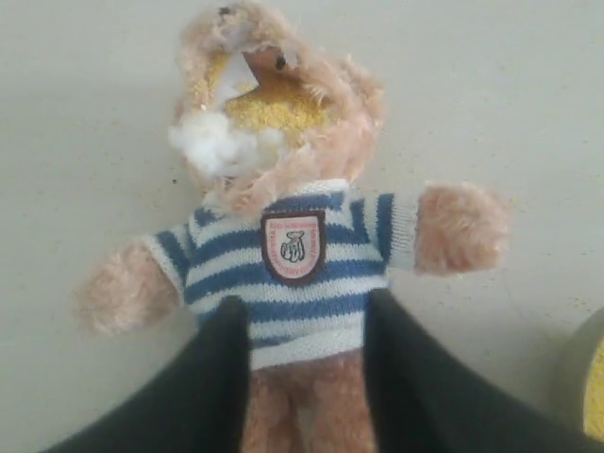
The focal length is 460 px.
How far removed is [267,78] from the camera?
25.8cm

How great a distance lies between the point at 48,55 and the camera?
354mm

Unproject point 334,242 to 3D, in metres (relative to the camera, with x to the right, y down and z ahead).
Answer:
(0.017, 0.018, 0.228)

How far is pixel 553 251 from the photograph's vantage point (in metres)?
0.32

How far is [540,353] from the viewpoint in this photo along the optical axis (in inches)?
11.98

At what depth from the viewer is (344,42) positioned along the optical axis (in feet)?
1.19

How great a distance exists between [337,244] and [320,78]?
9.5 centimetres

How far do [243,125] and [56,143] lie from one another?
6.67 inches

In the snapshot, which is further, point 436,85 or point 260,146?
point 436,85

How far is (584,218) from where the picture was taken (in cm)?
33.0

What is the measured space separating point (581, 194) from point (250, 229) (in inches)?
9.83

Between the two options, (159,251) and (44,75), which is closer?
(159,251)

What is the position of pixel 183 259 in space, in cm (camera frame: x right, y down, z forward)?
(-6.2, 2.9, 24.9)

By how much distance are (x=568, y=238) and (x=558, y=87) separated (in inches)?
4.62

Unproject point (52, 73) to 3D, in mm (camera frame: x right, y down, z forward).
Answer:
(-185, -99, 351)

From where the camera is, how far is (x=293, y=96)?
259 mm

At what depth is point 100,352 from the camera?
29.9 centimetres

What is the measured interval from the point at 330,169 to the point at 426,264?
71 mm

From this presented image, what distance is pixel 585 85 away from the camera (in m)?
0.36

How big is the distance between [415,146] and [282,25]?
143 millimetres

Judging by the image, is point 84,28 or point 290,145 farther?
point 84,28
